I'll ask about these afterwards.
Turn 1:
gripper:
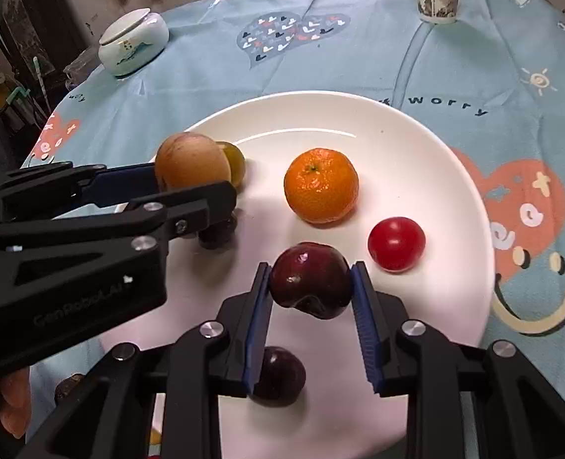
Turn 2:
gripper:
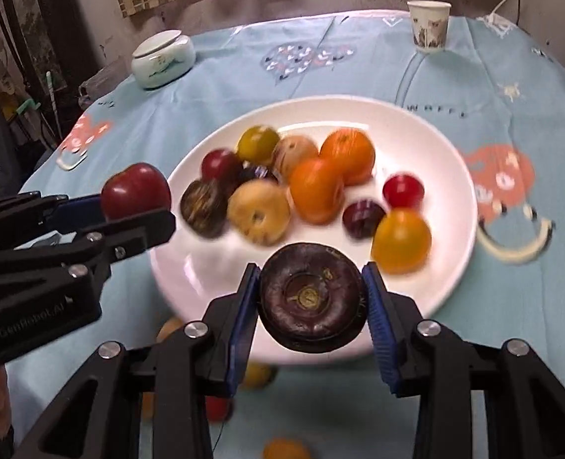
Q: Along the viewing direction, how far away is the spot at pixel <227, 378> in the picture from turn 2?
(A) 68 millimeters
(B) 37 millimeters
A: A
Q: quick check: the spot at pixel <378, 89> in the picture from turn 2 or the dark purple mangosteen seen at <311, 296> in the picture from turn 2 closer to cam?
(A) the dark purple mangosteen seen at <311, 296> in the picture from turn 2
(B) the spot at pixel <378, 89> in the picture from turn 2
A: A
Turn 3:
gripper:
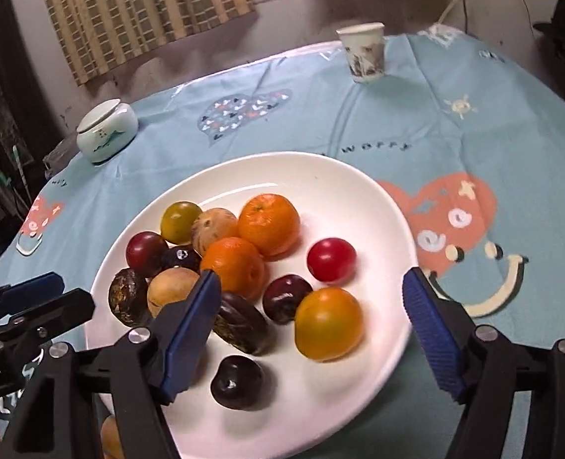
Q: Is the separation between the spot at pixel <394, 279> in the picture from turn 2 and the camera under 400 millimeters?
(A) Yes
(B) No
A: A
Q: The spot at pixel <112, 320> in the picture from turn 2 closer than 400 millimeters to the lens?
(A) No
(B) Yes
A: B
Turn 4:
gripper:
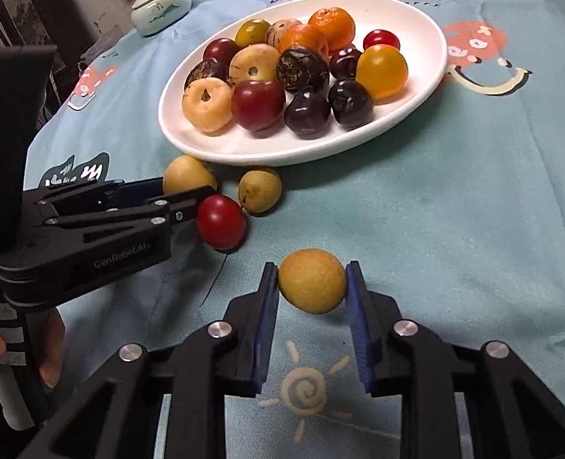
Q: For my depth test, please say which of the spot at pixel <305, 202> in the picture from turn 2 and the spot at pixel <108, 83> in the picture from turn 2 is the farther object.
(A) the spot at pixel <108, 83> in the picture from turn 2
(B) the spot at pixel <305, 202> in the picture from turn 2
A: A
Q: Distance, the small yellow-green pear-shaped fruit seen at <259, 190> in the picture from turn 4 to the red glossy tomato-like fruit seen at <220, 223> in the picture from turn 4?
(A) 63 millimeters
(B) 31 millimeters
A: B
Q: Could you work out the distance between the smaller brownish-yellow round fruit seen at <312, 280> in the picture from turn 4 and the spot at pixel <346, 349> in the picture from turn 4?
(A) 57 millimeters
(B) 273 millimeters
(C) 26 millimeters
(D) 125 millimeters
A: A
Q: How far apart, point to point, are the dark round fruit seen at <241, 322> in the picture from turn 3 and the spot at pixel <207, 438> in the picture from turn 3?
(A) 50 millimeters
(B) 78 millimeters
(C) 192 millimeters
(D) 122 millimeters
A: B
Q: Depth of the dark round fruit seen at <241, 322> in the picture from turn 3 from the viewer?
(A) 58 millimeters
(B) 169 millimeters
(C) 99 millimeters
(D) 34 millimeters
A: B
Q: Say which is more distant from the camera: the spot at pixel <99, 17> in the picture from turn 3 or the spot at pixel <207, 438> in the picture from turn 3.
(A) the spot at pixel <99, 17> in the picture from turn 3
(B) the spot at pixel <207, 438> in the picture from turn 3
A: A
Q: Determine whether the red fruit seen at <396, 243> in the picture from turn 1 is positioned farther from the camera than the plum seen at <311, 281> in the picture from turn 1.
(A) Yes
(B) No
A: A
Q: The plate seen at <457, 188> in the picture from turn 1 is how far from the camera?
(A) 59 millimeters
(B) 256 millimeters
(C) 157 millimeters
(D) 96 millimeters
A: C
